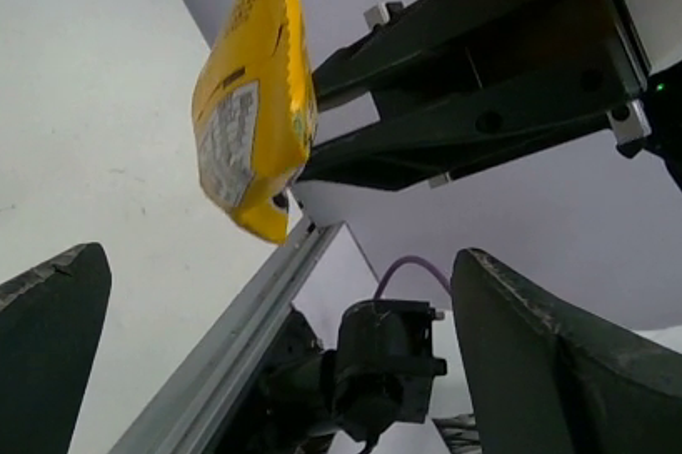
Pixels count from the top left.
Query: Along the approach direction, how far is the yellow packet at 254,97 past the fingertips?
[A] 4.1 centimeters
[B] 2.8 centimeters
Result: B
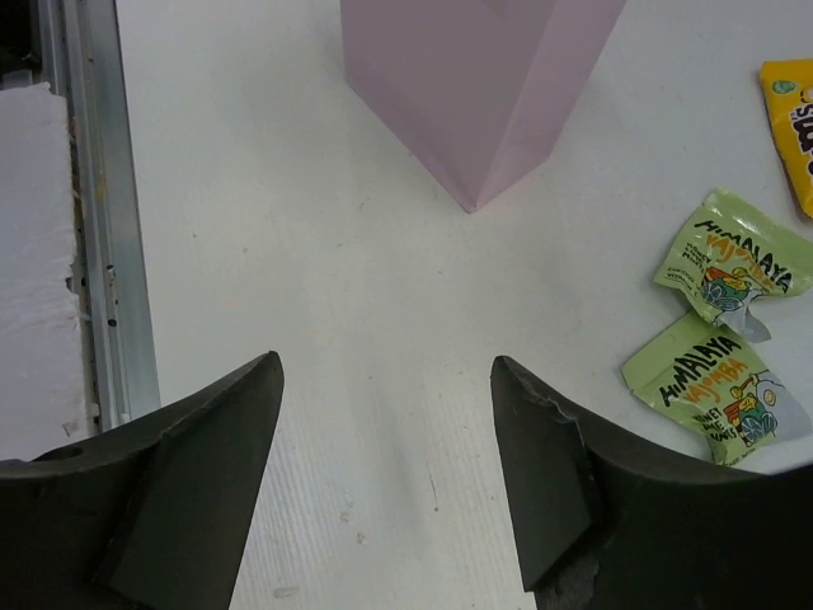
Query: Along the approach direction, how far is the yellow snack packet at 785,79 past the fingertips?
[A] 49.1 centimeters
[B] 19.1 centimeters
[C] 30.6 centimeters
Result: C
